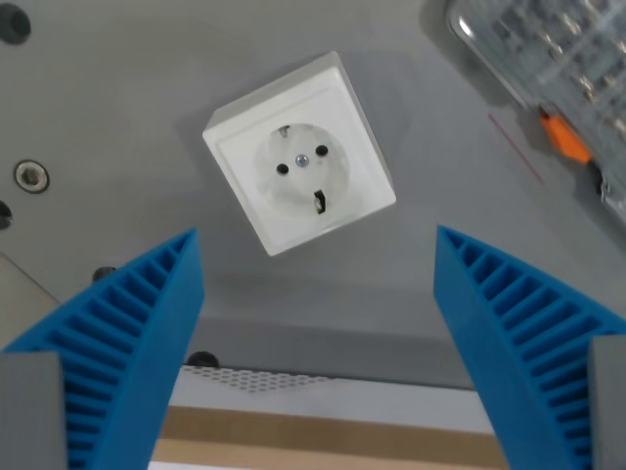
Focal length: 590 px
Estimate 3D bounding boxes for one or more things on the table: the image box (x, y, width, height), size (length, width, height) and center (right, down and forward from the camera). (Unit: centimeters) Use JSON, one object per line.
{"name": "white power socket", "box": [203, 52, 193, 204], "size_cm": [6.3, 6.2, 5.0], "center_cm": [-0.4, -3.8, 26.5]}

